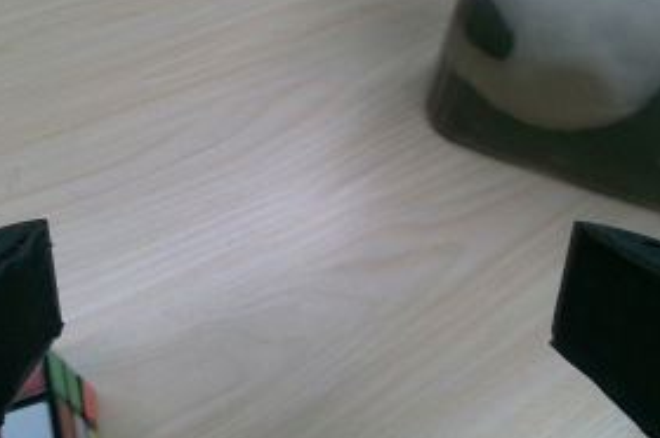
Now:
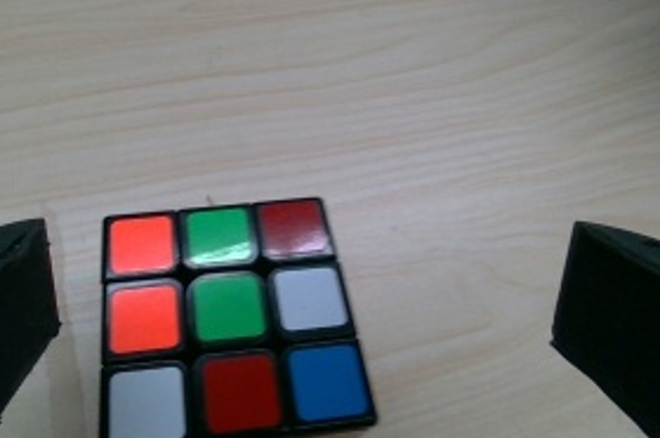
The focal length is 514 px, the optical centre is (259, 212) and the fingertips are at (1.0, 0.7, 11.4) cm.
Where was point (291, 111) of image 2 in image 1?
[80, 220]
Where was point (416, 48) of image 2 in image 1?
[191, 135]
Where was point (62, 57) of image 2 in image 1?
out of view
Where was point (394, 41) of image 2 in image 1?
[173, 132]
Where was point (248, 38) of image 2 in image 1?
[43, 155]
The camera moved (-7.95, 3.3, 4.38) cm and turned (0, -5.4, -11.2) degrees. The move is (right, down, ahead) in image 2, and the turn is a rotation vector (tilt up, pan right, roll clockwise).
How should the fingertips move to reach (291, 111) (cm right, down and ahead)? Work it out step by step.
Match in image 1: (80, 220)
Lens distortion: small
Corrected for the turn = (80, 220) rotated by (0, 5.4, 11.2) degrees = (134, 190)
Disparity in x = 134 − 291 = -157 px
Pixels from centre = 134 − 259 = -125 px
Depth = (focal length × move right − pixels from centre × move ahead) ÷ disparity = (514 × (-7.95) − (-125) × 4.38) ÷ (-157) = (-4086.3 − (-547.5)) ÷ (-157) = -3538.8 ÷ (-157) = 22.5 cm
Right of the camera = (x − centre x) × depth ÷ focal length = (291 − 259) × 22.5 ÷ 514 = 1.4 cm
Down from the camera = (y − centre y) × depth ÷ focal length = (111 − 212) × 22.5 ÷ 514 = -4.4 cm
Offset = (right, down, depth) − fingertips = (1.4, -4.4, 22.5) − (1.0, 0.7, 11.4) = (0.4, -5.1, 11.1) cm
If I closed now, would that point be between the fingertips? no
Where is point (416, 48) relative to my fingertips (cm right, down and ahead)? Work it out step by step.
Match in image 1: (191, 135)
Lens distortion: small
Corrected for the turn = (191, 135) rotated by (0, 5.4, 11.2) degrees = (256, 129)
Disparity in x = 256 − 416 = -160 px
Pixels from centre = 256 − 259 = -3 px
Depth = (focal length × move right − pixels from centre × move ahead) ÷ disparity = (514 × (-7.95) − (-3) × 4.38) ÷ (-160) = (-4086.3 − (-13.14)) ÷ (-160) = -4073.16 ÷ (-160) = 25.5 cm
Right of the camera = (x − centre x) × depth ÷ focal length = (416 − 259) × 25.5 ÷ 514 = 7.8 cm
Down from the camera = (y − centre y) × depth ÷ focal length = (48 − 212) × 25.5 ÷ 514 = -8.1 cm
Offset = (right, down, depth) − fingertips = (7.8, -8.1, 25.5) − (1.0, 0.7, 11.4) = (6.8, -8.8, 14.1) cm
If I closed now, would that point be between the fingertips? no
